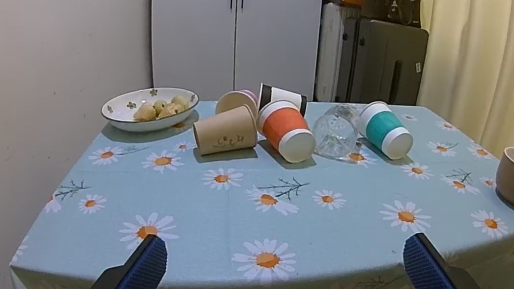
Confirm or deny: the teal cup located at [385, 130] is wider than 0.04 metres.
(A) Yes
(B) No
A
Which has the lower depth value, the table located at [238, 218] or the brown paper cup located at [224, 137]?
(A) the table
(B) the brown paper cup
A
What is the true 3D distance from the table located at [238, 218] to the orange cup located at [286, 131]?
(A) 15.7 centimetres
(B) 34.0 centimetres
A
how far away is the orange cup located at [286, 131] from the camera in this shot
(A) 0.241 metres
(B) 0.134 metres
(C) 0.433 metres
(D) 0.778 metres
C
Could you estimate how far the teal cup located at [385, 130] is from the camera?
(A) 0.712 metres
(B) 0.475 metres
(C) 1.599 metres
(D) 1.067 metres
B
